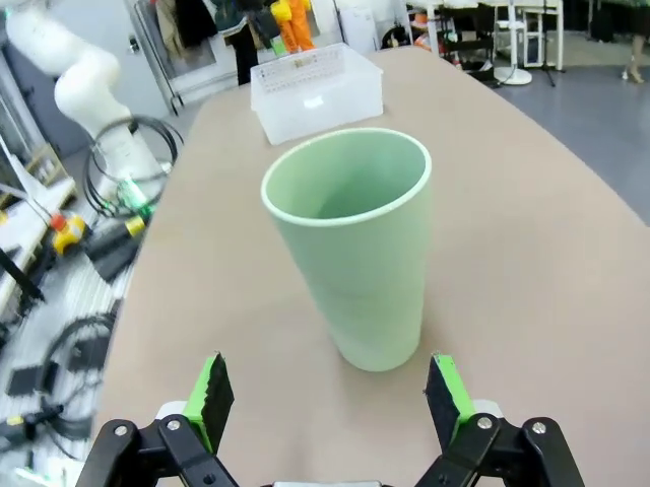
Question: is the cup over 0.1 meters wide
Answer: Nope.

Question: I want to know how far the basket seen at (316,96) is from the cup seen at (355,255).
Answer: As the crow flies, the basket to the cup is 0.420 meters.

